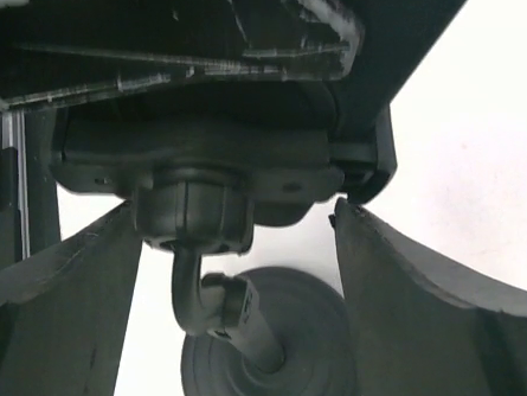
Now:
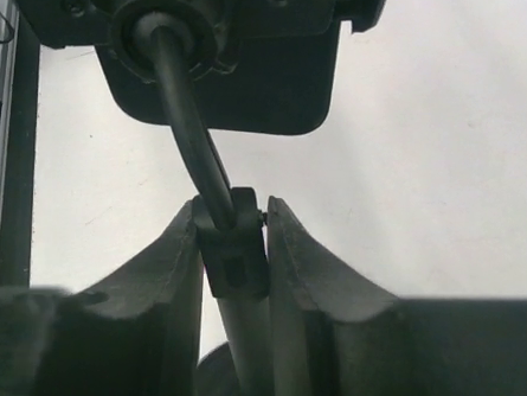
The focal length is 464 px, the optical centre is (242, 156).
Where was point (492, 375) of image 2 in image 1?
on the gripper
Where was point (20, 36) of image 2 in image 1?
hidden
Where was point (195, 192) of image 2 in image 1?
hidden
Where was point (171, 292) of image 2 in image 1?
on the gripper
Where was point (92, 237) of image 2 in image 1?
hidden
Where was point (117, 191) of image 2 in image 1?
hidden
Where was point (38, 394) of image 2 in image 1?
on the gripper
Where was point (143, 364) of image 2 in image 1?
on the gripper
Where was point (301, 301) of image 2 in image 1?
on the gripper
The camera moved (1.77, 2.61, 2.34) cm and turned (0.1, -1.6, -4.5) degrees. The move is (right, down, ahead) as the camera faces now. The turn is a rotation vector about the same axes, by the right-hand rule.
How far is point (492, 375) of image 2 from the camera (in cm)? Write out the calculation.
In image 1: it moves with the camera, so can't triangulate
Estimated depth ~ 3.1 cm
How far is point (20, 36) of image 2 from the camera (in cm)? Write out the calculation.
In image 1: hidden, so can't triangulate
Estimated depth ~ 44.6 cm
